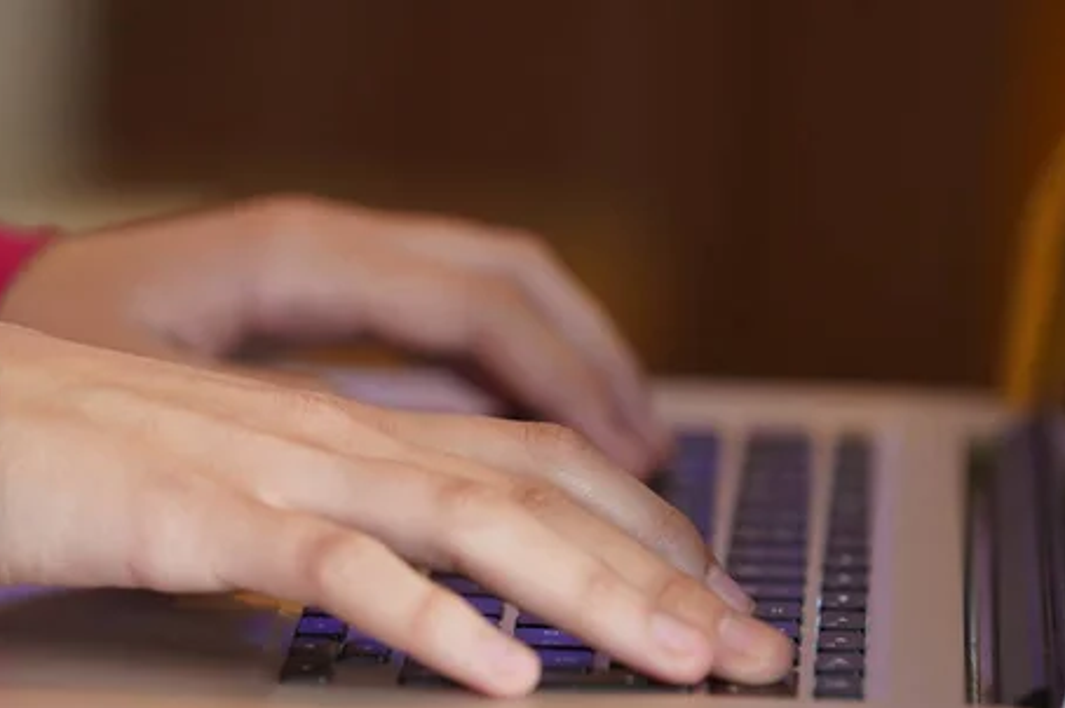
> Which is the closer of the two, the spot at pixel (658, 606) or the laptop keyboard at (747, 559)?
The spot at pixel (658, 606).
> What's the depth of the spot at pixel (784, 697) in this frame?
54.6 cm.
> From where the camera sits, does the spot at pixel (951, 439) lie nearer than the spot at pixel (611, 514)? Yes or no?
No.
